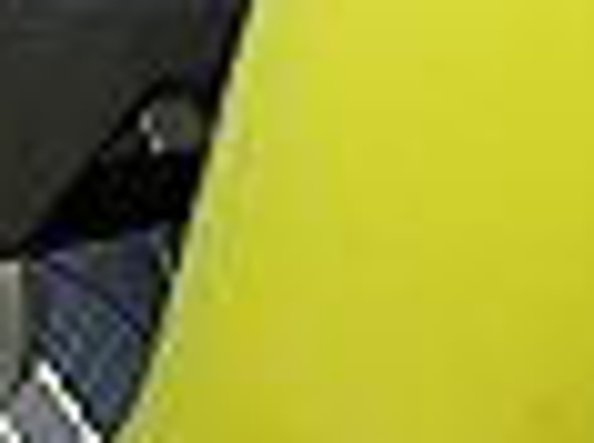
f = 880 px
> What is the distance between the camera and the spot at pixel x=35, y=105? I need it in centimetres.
Maybe 26.4 cm.
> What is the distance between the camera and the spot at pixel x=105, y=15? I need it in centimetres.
Maybe 27.3 cm.
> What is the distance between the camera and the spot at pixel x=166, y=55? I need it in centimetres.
Maybe 29.3 cm.
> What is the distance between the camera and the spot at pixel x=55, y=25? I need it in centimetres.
Maybe 26.0 cm.
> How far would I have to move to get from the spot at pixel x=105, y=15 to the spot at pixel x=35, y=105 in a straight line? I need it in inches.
About 1.4 in apart.
